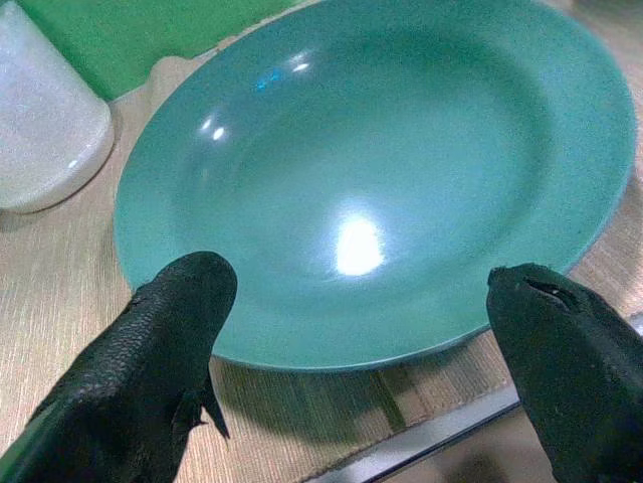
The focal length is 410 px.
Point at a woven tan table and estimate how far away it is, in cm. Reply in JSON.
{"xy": [59, 291], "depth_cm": 22.4}
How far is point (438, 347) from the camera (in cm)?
11.8
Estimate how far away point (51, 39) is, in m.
0.286
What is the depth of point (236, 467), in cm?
14.5
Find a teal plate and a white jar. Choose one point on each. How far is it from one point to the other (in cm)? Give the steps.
Teal plate: at (382, 132), depth: about 20.2 cm
White jar: at (39, 122), depth: about 24.3 cm
Gap across the image: about 20.0 cm
Depth gap = 24.3 - 20.2 = 4.1 cm
Total distance = sqrt(gap across the image^2 + depth gap^2) = sqrt(20.0^2 + 4.1^2) = 20.4 cm
